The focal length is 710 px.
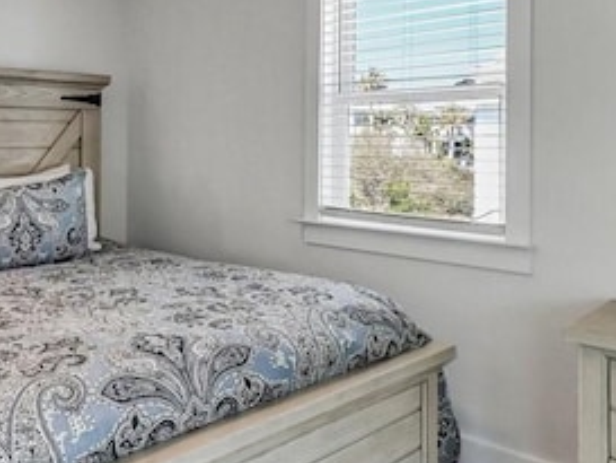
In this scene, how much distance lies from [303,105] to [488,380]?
4.74ft

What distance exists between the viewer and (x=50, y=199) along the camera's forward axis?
10.2 feet

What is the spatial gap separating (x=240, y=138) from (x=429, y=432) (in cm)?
177

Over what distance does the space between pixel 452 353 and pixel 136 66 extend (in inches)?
105

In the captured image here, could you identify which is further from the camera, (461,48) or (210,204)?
(210,204)

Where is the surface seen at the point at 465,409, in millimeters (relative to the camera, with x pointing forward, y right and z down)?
(2916, 617, 688)

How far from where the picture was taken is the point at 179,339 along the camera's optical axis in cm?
194

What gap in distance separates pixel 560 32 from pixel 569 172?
1.63ft

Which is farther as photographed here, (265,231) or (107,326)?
(265,231)

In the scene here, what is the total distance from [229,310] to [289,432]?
44 centimetres

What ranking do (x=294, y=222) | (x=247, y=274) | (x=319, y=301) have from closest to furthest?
1. (x=319, y=301)
2. (x=247, y=274)
3. (x=294, y=222)

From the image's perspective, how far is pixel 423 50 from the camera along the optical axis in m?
2.90

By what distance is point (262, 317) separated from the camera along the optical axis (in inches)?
86.5

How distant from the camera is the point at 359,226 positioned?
3.13 meters

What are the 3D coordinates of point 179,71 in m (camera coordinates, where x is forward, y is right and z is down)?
(3.92, -0.74, -0.92)

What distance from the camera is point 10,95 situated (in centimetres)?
363

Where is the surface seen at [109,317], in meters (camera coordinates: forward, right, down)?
(2.17, -0.61, 0.25)

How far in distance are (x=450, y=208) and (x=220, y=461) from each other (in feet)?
4.95

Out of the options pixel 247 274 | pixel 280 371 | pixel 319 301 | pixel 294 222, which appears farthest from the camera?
pixel 294 222

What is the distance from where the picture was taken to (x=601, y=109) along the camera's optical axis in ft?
7.99

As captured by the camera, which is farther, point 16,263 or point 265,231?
point 265,231

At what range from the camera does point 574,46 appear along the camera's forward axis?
246cm

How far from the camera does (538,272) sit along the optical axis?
264 centimetres
